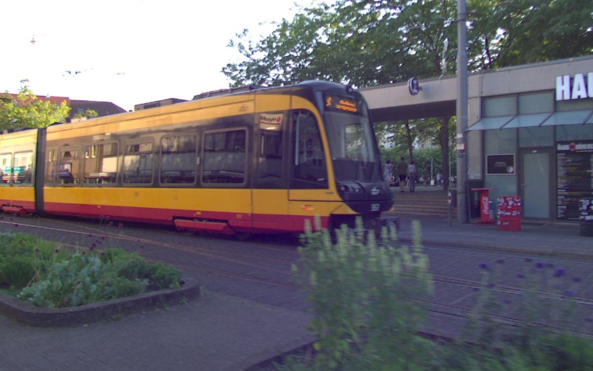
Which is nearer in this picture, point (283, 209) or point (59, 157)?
point (283, 209)

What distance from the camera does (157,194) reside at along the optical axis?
41.0 feet

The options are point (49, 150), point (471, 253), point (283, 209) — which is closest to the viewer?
point (471, 253)

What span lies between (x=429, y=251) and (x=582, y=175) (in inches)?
296

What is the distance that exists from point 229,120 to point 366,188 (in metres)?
3.62

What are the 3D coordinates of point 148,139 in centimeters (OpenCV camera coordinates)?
(-391, -118, 1275)

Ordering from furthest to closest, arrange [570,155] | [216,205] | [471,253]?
[570,155], [216,205], [471,253]

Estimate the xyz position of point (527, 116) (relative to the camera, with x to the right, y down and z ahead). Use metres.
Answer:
(7.03, -2.06, 15.03)

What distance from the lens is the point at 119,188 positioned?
13.9 meters

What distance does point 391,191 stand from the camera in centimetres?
965

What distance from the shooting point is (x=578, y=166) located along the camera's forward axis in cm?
1423

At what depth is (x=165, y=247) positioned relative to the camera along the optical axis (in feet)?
33.3

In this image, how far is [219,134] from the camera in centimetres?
1116

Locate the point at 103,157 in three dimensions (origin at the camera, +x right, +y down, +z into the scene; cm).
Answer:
(-738, -102, 1846)

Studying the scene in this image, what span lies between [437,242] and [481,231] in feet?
9.14

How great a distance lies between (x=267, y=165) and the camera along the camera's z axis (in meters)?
10.1

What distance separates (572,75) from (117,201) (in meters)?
13.5

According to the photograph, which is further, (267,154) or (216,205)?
(216,205)

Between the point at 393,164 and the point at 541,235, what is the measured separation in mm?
4319

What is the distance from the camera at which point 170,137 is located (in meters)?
12.2

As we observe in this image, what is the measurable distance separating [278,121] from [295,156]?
2.76 feet

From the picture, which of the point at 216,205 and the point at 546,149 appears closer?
the point at 216,205

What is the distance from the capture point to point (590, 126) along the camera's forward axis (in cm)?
1399
